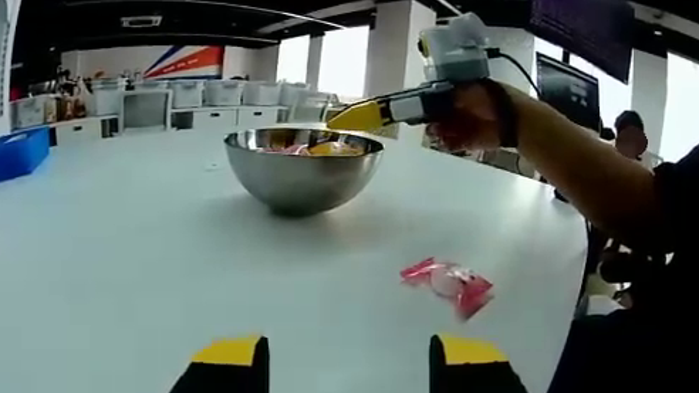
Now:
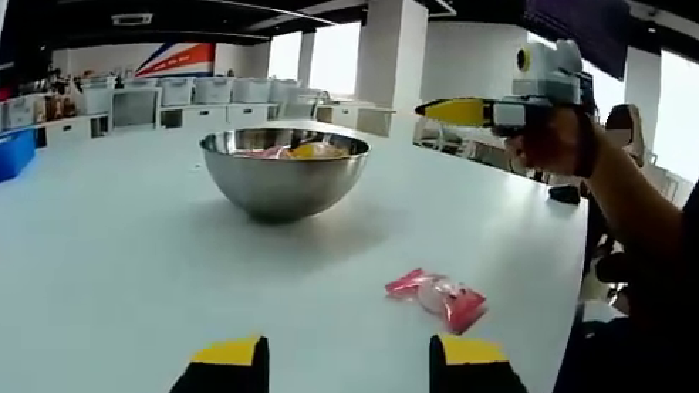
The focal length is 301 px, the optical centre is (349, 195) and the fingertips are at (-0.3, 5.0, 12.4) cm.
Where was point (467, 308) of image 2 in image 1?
[476, 292]
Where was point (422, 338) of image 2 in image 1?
[426, 333]
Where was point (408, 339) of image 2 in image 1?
[415, 329]
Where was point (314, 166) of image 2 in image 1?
[332, 163]
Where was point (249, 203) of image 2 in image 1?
[270, 197]
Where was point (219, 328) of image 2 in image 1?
[230, 321]
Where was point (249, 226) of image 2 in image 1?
[268, 220]
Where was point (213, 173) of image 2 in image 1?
[235, 169]
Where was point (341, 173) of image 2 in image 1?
[357, 170]
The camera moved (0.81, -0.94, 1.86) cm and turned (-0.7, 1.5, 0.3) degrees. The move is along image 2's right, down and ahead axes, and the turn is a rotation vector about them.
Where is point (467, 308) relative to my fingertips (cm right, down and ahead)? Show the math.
Same point in image 1: (476, 292)
Lens distortion: noticeable, but triangulation still works here
With the camera's turn undone = (476, 292) rotated by (0.7, -1.5, -0.3) degrees = (467, 286)
Shift in y = 286 - 308 = -22 px
Pixels from centre = 286 - 195 = 91 px
Depth = (focal length × move down - pixels from centre × move ahead) / shift = (301 × (-0.94) - 91 × 1.86) / (-22) = (-282.94 - 169.26) / (-22) = -452.2 / (-22) = 20.6 cm
Right of the camera ≈ 9.0 cm
Down from the camera ≈ 8.6 cm
From the fingertips = (right, down, depth) - fingertips = (9.0, 8.6, 20.6) - (-0.3, 5.0, 12.4) = (9.3, 3.6, 8.2) cm
Between the fingers? no
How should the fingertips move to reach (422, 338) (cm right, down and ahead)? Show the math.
Same point in image 1: (426, 333)
Lens distortion: too large to triangulate
Depth by eye ≈ 19.1 cm
Right of the camera ≈ 5.2 cm
Down from the camera ≈ 10.1 cm
From the fingertips = (right, down, depth) - fingertips = (5.2, 10.1, 19.1) - (-0.3, 5.0, 12.4) = (5.5, 5.1, 6.7) cm
Between the fingers? no
